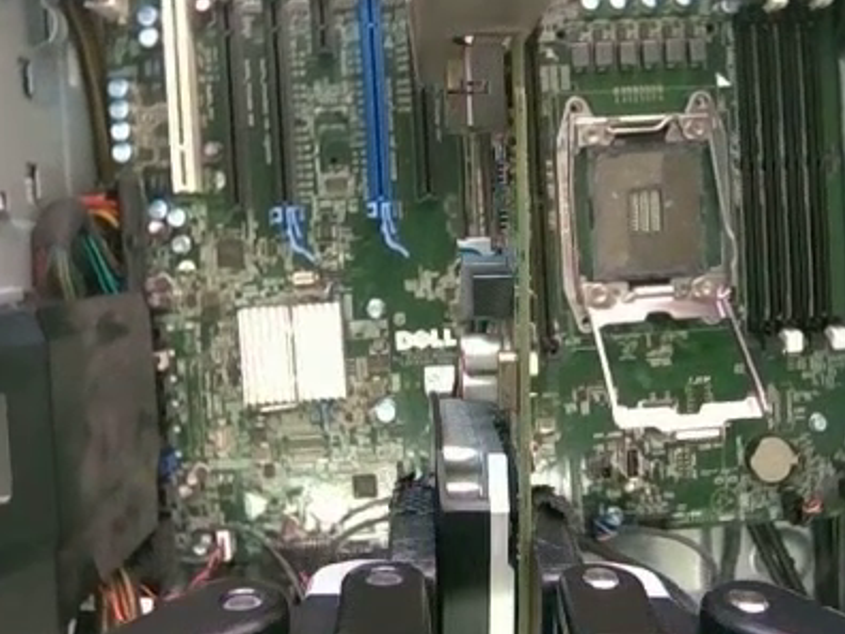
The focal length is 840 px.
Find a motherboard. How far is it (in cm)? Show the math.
Location: (323, 220)
Edges: (149, 202), (839, 158)
Size in the image = sqrt((839 - 149)^2 + (202 - 158)^2) = 691 px
Actual size ≈ 30.2 cm
Depth = focal length * actual size / size in the image = 840 * 30.2 / 691 = 36.7 cm
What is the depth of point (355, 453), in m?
0.370
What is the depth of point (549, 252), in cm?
36.9
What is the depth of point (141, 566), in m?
0.330
